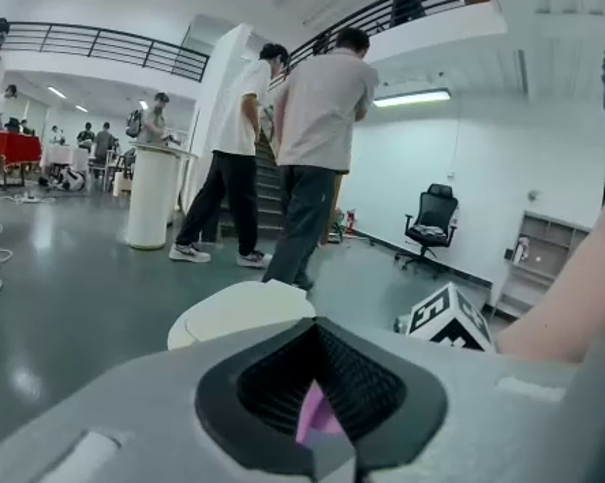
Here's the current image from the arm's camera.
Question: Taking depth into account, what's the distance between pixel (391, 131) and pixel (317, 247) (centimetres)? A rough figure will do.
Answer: 243

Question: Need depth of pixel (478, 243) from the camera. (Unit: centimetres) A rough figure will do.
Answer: 210

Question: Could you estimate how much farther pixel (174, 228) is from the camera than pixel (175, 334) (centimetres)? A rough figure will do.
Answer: 168

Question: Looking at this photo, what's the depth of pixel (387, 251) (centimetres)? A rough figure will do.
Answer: 299

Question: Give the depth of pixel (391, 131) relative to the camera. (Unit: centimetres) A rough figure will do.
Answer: 304

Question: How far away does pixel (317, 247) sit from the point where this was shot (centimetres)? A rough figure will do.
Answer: 249

